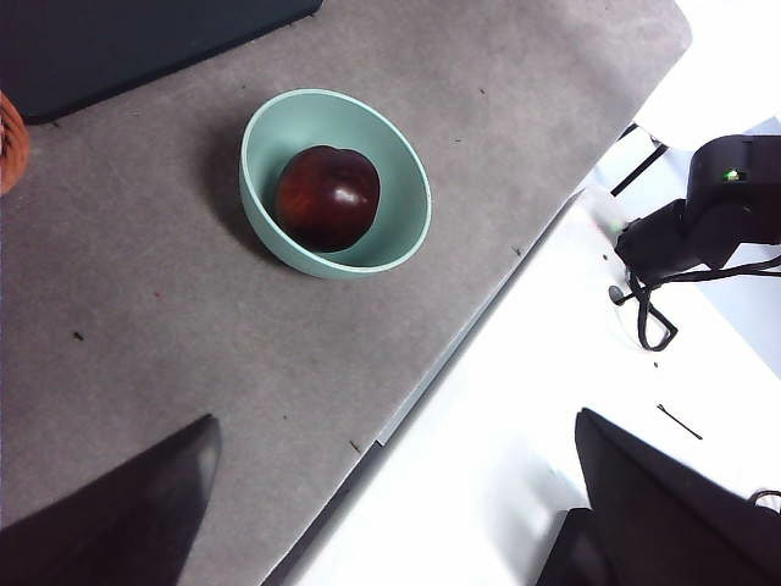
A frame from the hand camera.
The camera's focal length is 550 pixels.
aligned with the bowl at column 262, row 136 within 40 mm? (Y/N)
N
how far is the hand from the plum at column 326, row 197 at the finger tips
215 mm
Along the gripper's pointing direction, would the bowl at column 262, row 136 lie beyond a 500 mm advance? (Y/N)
N
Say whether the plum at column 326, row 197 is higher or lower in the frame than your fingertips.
higher
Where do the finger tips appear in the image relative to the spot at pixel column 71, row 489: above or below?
above
